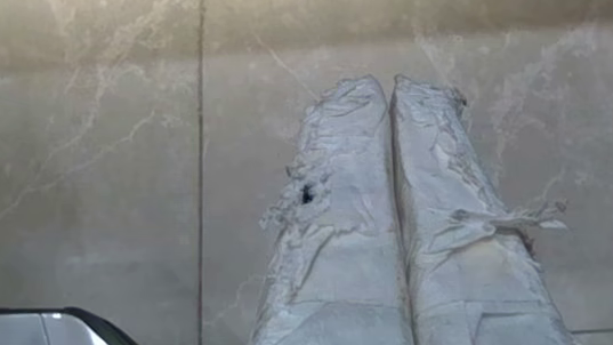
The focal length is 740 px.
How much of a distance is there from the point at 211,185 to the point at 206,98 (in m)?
0.104

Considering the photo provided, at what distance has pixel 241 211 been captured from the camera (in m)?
0.797

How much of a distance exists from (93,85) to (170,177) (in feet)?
0.503

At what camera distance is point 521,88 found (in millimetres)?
804

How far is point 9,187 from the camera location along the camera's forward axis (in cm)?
83.3

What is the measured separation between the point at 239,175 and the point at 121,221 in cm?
13.7

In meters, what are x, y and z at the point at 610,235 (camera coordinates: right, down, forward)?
(0.308, 0.064, 0.743)

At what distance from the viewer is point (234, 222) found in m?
0.794

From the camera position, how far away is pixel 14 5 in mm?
905

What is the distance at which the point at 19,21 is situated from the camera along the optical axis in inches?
35.34

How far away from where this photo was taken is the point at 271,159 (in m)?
0.813

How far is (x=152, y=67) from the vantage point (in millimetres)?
861

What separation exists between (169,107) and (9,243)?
228mm

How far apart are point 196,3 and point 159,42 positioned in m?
0.066

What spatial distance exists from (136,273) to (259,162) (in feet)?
0.577

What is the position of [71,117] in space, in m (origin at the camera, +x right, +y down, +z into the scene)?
(-0.271, -0.064, 0.851)

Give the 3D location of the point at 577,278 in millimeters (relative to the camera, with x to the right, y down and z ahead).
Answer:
(270, 106, 734)

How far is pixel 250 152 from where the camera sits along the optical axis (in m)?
0.816
